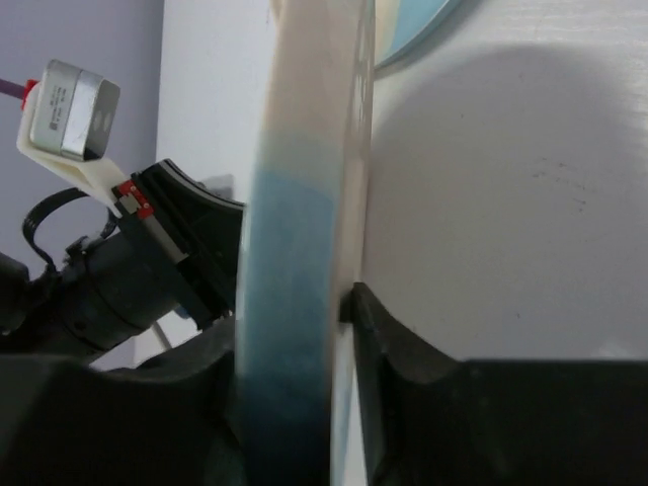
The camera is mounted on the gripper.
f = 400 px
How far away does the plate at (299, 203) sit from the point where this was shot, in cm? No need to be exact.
The plate at (299, 203) sits about 7 centimetres away.
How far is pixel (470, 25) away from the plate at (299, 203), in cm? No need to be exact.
That's roughly 17 centimetres.
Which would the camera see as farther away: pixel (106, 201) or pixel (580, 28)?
pixel (106, 201)
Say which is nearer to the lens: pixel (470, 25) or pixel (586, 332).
Pixel (586, 332) is closest.
